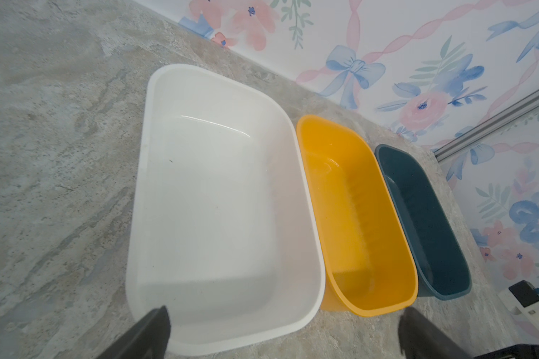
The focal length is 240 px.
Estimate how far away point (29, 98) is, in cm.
21.5
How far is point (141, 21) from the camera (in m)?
0.33
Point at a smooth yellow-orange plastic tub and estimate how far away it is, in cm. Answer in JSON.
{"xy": [371, 283], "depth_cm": 34.7}
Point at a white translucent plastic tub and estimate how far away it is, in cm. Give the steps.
Pixel: (226, 260)
Edge pixels: (217, 351), (246, 86)
Apparent size = √((246 - 217)² + (351 - 86)²) = 267 px
True size ≈ 24.7 cm
Distance from the camera = focal length × true size / apparent size = 240 × 24.7 / 267 = 22.2 cm
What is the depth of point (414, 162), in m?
0.48
